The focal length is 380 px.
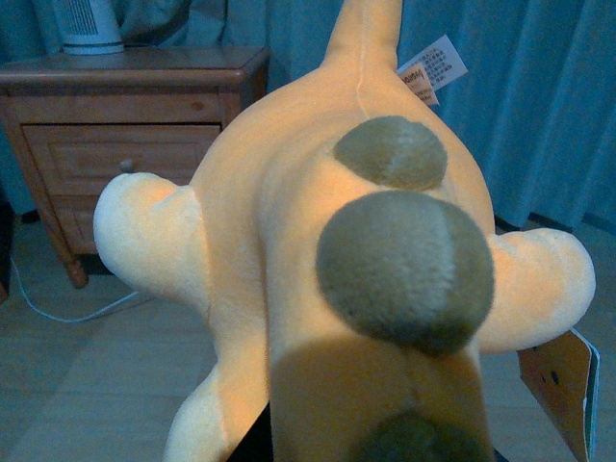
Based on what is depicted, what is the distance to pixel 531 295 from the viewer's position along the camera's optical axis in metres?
0.117

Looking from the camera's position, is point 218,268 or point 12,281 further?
point 12,281

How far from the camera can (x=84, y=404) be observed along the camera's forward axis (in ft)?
2.217

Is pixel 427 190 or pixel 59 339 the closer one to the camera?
pixel 427 190

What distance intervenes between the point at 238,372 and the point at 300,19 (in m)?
0.997

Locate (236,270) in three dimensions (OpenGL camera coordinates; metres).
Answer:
(-0.021, -0.010, -0.111)

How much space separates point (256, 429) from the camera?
7.6cm

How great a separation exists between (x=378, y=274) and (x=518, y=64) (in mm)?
1106

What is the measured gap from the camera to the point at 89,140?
744 mm

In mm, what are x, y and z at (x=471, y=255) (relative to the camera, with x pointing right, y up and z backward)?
(26, -3, -61)

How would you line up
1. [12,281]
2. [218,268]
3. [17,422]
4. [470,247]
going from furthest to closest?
[12,281] → [17,422] → [218,268] → [470,247]

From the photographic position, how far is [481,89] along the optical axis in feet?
3.357

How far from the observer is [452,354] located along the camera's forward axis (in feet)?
0.207

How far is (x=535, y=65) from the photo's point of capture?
946 millimetres

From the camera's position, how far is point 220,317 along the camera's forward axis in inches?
4.65

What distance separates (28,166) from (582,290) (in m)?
0.942
